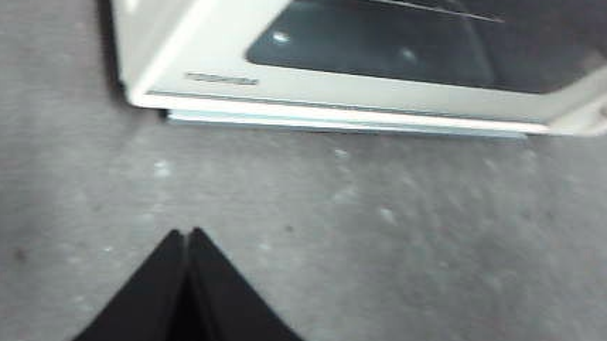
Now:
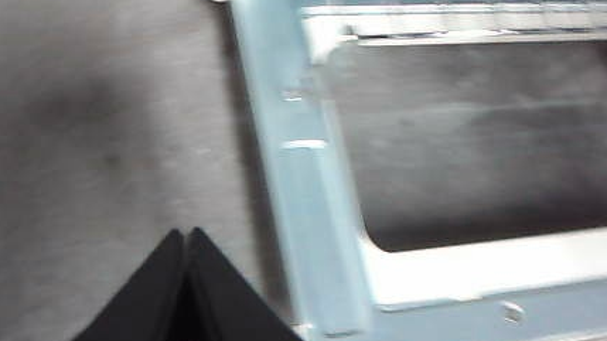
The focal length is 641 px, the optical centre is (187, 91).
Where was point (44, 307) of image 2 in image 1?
out of view
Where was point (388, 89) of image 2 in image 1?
[277, 200]
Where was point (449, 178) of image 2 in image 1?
[326, 286]
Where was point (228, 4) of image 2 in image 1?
[145, 111]
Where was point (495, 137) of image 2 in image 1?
[367, 250]
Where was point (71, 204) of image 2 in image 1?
out of view
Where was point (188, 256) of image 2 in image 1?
on the gripper
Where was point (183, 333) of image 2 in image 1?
on the gripper
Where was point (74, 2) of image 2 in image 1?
out of view
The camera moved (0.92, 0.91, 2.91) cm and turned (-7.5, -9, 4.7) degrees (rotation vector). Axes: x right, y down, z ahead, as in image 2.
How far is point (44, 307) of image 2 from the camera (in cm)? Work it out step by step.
In image 1: out of view, so can't triangulate
Depth ≈ 25.3 cm
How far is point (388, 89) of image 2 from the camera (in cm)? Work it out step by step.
In image 1: (277, 200)
Lens distortion: small
Without the rotation = (277, 200) rotated by (7.5, 9, -4.7) degrees = (387, 105)
Parallax in y = 105 - 89 = 16 px
Pixels from centre = 105 - 91 = 14 px
Depth = (focal length · move down - pixels from centre · move ahead) / parallax = (641 · 0.91 - 14 · 2.91) / 16 = (583.31 - 40.74) / 16 = 542.57 / 16 = 33.9 cm
